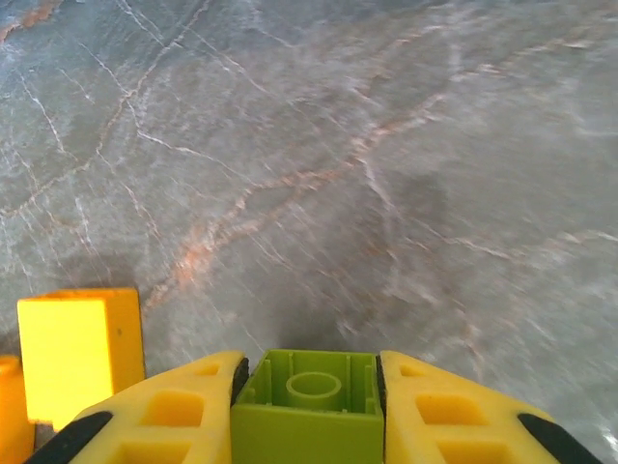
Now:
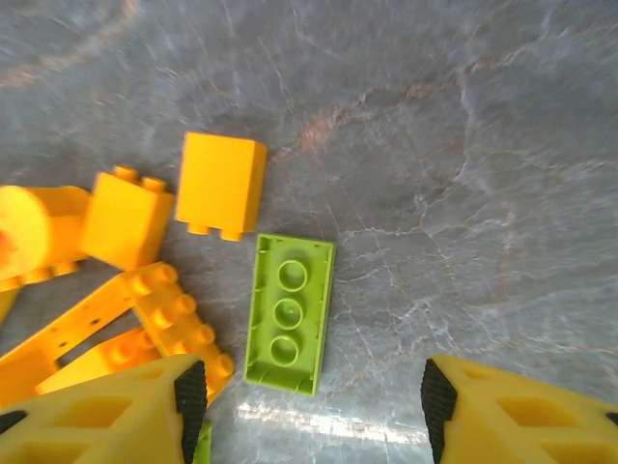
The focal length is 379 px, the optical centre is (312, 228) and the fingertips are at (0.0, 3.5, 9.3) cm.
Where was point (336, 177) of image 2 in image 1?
[232, 315]
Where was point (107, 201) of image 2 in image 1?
out of view
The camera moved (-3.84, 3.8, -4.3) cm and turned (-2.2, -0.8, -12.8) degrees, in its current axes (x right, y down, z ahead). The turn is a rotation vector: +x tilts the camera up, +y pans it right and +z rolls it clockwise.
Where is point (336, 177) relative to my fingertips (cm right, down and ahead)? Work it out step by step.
In image 1: (232, 315)
Lens distortion: small
With the camera's turn undone = (232, 315) rotated by (2.2, 0.8, 12.8) degrees = (223, 281)
Parallax in x = 223 - 336 = -113 px
Pixels from centre = 223 - 312 = -89 px
Depth = (focal length · move right - pixels from centre · move ahead) / parallax = (379 · (-3.84) - (-89) · (-4.3)) / (-113) = (-1455.36 - 382.7) / (-113) = -1838.06 / (-113) = 16.3 cm
Right of the camera = (x - centre x) · depth / focal length = (336 - 312) · 16.3 / 379 = 1.0 cm
Down from the camera = (y - centre y) · depth / focal length = (177 - 228) · 16.3 / 379 = -2.2 cm
From the fingertips = (right, down, depth) - fingertips = (1.0, -2.2, 16.3) - (0.0, 3.5, 9.3) = (1.0, -5.7, 7.0) cm
Between the fingers? no
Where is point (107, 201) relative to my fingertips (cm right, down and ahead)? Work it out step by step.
In image 1: out of view, so can't triangulate
Estimated depth ≈ 17.0 cm
Right of the camera = (x - centre x) · depth / focal length = (107 - 312) · 17.0 / 379 = -9.2 cm
Down from the camera = (y - centre y) · depth / focal length = (201 - 228) · 17.0 / 379 = -1.2 cm
From the fingertips = (right, down, depth) - fingertips = (-9.2, -1.2, 17.0) - (0.0, 3.5, 9.3) = (-9.2, -4.7, 7.7) cm
Between the fingers? no
